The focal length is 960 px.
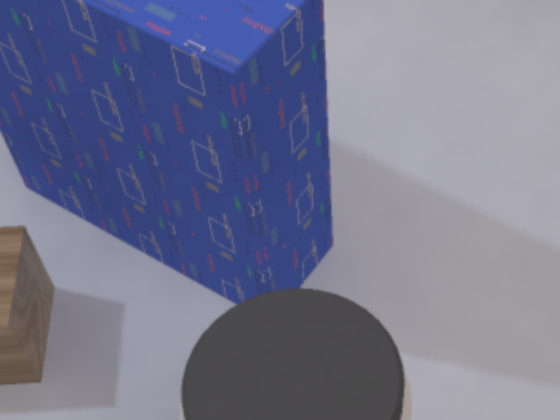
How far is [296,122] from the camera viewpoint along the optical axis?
41.0 cm

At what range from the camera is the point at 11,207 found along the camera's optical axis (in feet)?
1.791

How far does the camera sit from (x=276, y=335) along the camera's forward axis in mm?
351

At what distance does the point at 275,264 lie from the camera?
0.459 meters

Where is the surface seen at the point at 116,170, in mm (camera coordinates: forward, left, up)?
(466, 76, 18)

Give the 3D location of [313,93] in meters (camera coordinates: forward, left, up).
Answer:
(0.411, -0.015, 0.050)

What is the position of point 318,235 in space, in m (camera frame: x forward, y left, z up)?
(0.491, -0.020, -0.013)

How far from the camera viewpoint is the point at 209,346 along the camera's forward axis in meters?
0.351

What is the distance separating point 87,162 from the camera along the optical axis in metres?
0.480

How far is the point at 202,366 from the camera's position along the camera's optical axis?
1.135 ft

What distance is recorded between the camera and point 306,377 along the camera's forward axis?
340 mm

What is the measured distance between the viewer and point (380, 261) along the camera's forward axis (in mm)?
508
